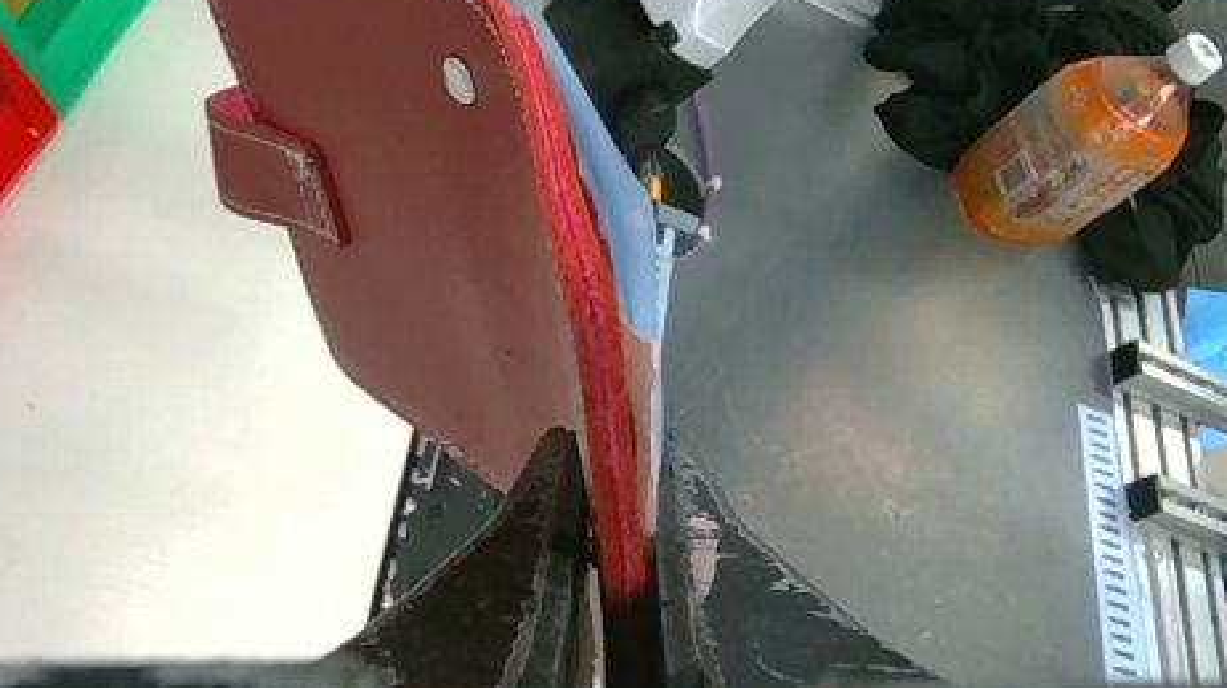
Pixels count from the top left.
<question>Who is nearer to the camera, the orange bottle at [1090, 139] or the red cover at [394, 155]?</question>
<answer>red cover</answer>
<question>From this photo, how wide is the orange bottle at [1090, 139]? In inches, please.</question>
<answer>3.9</answer>
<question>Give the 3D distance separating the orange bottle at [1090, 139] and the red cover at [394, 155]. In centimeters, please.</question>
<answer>70.5</answer>
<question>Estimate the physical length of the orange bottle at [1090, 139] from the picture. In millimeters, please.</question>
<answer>204</answer>
